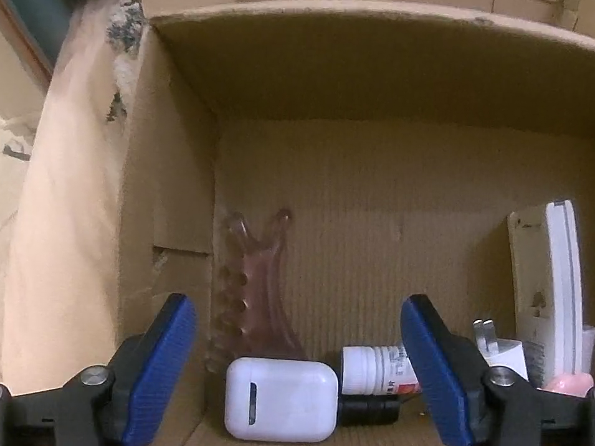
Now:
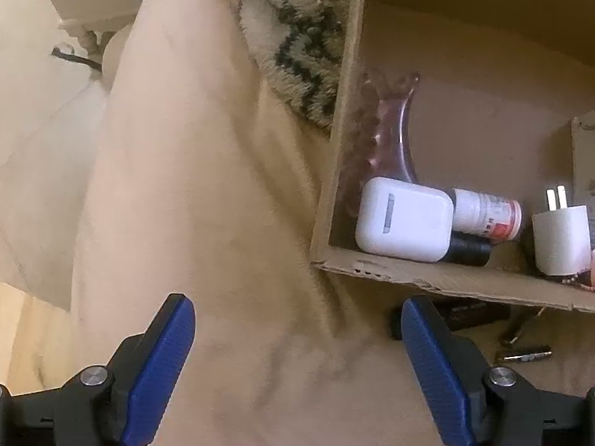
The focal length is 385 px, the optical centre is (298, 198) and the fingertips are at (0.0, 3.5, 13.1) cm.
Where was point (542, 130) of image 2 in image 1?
[468, 238]
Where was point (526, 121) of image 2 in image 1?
[445, 232]
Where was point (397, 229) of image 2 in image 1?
[265, 420]
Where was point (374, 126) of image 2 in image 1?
[241, 287]
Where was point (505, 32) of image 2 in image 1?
[408, 119]
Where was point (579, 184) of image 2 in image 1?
[521, 300]
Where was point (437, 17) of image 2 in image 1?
[313, 123]
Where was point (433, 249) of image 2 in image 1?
[316, 431]
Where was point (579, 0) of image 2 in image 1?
[493, 70]
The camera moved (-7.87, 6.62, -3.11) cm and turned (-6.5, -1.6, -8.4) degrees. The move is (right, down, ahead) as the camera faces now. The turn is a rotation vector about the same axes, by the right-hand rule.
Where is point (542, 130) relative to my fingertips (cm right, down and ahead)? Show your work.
Match in image 1: (468, 238)
Lens distortion: too large to triangulate
Estimated depth: about 24.0 cm
Right of the camera: about 18.0 cm
Down from the camera: about -5.0 cm
Offset = (right, down, depth) - fingertips = (18.0, -5.0, 24.0) - (0.0, 3.5, 13.1) = (18.0, -8.5, 10.9) cm
If I closed now, would that point be between the fingertips? no
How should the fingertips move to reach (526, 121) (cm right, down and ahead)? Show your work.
Match in image 1: (445, 232)
Lens distortion: too large to triangulate
Estimated depth: about 24.1 cm
Right of the camera: about 16.6 cm
Down from the camera: about -5.6 cm
Offset = (right, down, depth) - fingertips = (16.6, -5.6, 24.1) - (0.0, 3.5, 13.1) = (16.6, -9.1, 11.0) cm
If I closed now, would that point be between the fingertips? no
